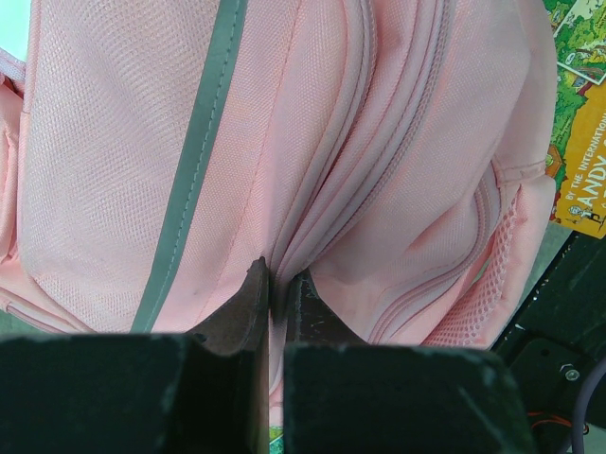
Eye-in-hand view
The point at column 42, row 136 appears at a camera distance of 14.8 cm.
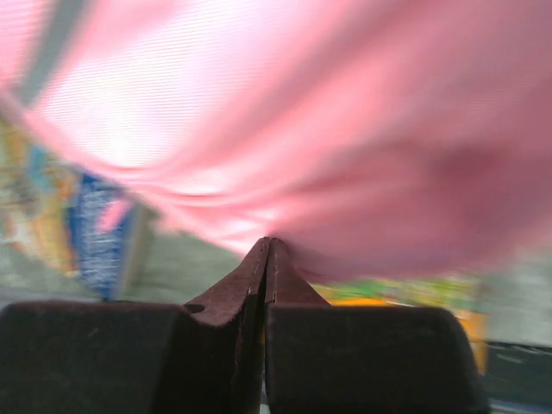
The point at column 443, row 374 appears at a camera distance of 3.0 cm.
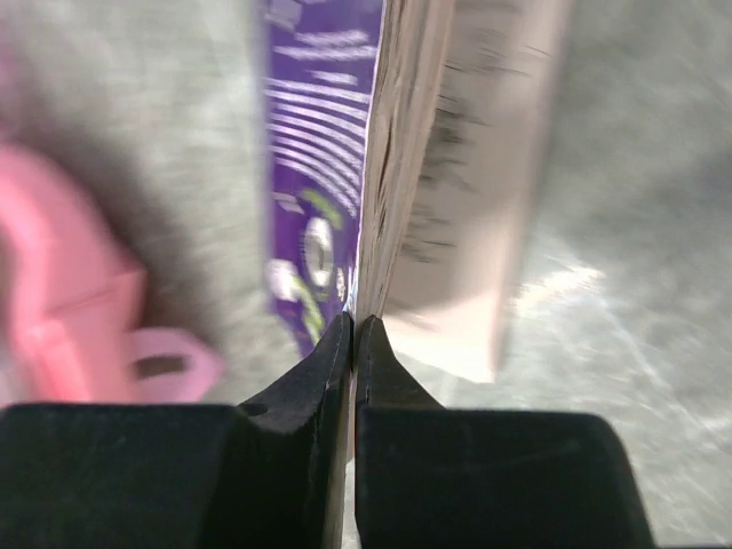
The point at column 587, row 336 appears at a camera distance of 19.6 cm.
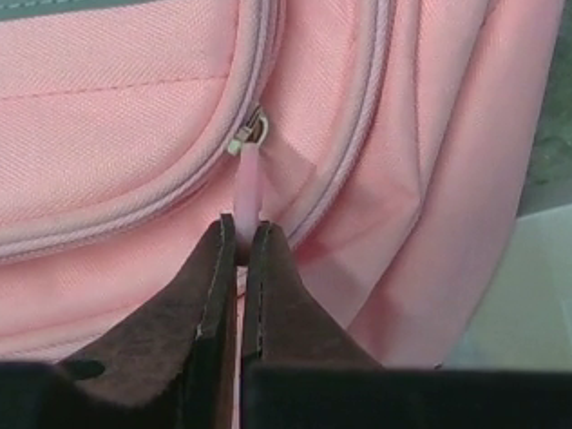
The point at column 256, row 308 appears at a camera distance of 9.9 cm.
